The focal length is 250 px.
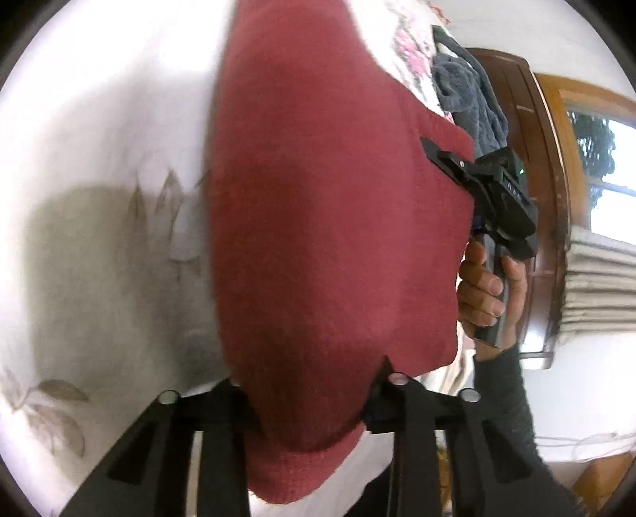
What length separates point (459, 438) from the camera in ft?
0.174

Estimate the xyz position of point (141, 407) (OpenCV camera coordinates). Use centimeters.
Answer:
(-8.4, 6.5, 7.9)

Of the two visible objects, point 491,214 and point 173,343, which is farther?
point 491,214

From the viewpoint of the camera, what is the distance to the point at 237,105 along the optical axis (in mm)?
86

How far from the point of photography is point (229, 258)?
9.1 cm

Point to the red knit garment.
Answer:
(326,223)

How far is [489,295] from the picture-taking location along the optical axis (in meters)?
0.179

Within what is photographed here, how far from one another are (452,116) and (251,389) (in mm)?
722

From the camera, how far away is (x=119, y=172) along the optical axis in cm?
6.7

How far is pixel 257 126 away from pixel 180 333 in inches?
3.78

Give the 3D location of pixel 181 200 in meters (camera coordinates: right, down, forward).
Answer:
(-0.059, -0.030, 0.091)

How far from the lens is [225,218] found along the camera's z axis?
91 millimetres

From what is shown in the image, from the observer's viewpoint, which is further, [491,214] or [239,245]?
[491,214]

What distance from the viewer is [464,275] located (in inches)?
7.67

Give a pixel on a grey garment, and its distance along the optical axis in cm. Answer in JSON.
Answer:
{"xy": [469, 96], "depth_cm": 38.7}

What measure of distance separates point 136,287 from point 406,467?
0.111 meters

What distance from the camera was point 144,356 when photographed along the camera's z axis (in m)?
0.082

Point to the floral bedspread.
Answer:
[99,159]

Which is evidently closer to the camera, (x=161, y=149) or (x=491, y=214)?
(x=161, y=149)

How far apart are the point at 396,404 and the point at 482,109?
79.4cm
